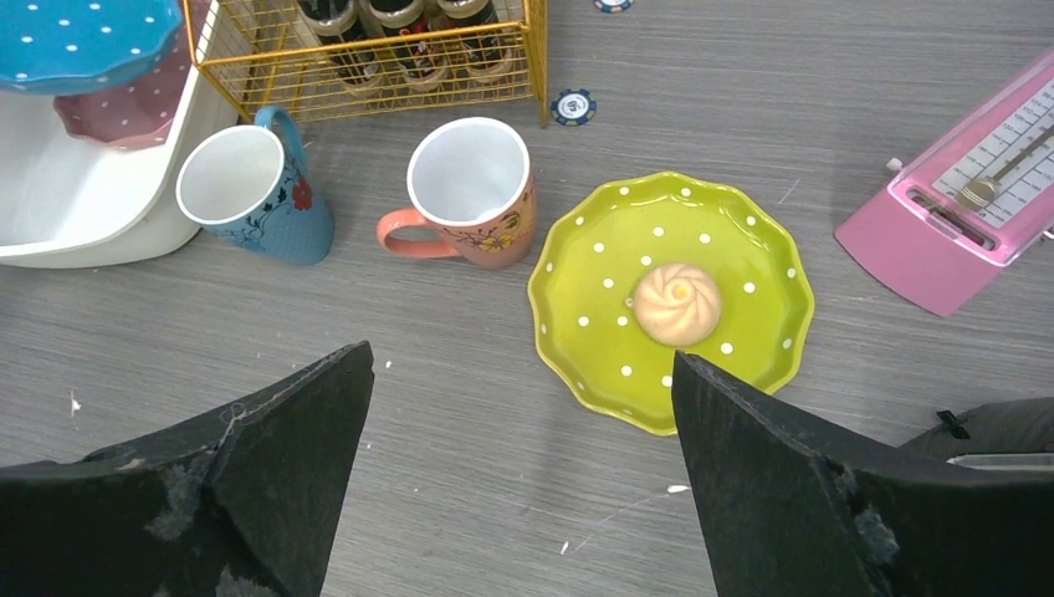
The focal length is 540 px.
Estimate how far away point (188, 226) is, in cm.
47.2
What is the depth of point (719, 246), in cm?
40.2
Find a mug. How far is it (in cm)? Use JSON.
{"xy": [280, 230], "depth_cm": 39.1}
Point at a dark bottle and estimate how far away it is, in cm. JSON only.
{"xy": [426, 62], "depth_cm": 43.2}
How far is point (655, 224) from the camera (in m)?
0.416
